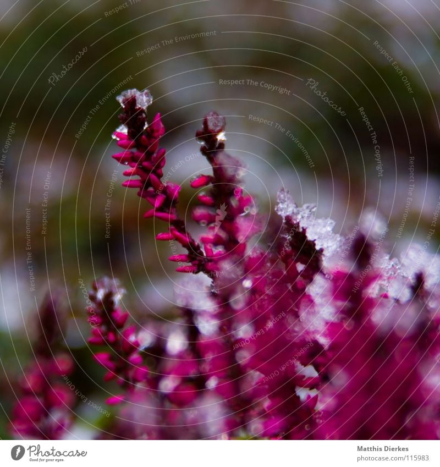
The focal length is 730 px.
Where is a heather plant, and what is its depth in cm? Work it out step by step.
Position in the image: (45, 380)
Opposite edges: (39, 438), (55, 297)
Size in the image = sqrt((55 - 39)**2 + (438 - 297)**2) = 142 px
Real size ~ 2.9 cm
Distance from the camera = focal length * real size / size in the image = 730 * 2.9 / 142 = 14.9 cm
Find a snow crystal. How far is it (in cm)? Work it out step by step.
Position in the image: (310, 223)
Opposite edges: (278, 194), (339, 248)
Size in the image = sqrt((339 - 278)**2 + (248 - 194)**2) = 81 px
Real size ~ 1.5 cm
Distance from the camera = focal length * real size / size in the image = 730 * 1.5 / 81 = 13.5 cm
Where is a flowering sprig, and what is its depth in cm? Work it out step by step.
Position in the image: (152, 173)
Opposite edges: (122, 92), (193, 272)
Size in the image = sqrt((193 - 122)**2 + (272 - 92)**2) = 193 px
Real size ~ 3.5 cm
Distance from the camera = focal length * real size / size in the image = 730 * 3.5 / 193 = 13.2 cm
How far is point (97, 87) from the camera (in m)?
0.19
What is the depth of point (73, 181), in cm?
19.9
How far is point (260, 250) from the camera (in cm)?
13.1
